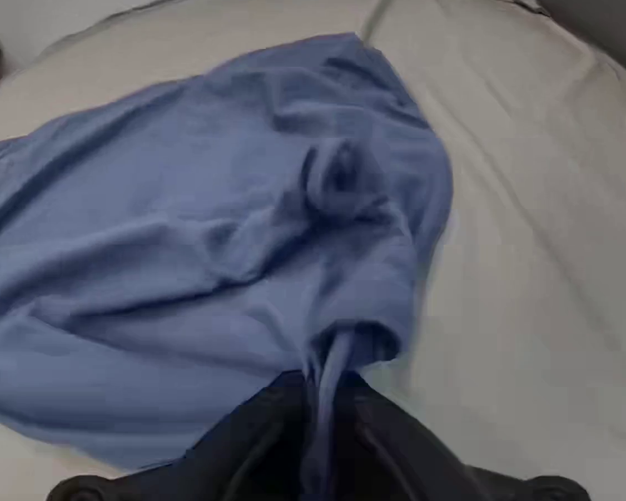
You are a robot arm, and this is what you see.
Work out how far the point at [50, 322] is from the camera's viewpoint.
14 cm
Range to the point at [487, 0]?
58 cm
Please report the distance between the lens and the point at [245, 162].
19 cm
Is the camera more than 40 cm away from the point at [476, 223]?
No
